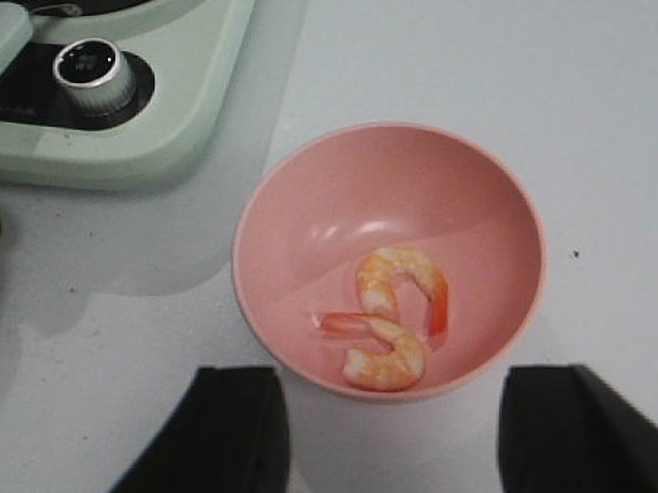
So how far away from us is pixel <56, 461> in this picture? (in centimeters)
33.5 cm
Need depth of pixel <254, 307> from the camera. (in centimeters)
30.4 cm
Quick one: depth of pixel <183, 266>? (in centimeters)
37.9 cm
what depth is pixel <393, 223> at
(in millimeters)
362 mm
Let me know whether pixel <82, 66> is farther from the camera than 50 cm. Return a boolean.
False
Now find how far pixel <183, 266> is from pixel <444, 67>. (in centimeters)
19.5 cm
